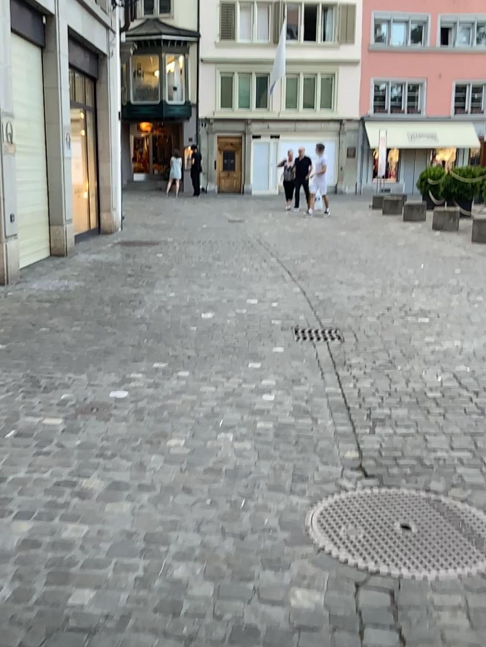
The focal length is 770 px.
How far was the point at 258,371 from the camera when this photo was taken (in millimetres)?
4911

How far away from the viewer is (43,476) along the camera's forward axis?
3.18 metres

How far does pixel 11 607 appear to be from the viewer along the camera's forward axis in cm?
224

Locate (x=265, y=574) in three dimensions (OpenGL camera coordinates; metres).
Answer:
(0.07, -0.81, -2.49)

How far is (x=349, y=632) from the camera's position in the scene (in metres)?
2.20

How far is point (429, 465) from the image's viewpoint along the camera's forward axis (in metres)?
3.46

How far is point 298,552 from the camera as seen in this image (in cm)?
265

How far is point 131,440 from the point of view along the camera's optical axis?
3.66m

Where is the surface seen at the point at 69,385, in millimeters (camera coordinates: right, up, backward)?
(-999, -361, -4431)

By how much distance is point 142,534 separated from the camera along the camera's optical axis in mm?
2727

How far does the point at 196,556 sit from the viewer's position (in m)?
2.59

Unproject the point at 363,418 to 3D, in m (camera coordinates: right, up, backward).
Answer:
(0.64, -0.50, -4.10)
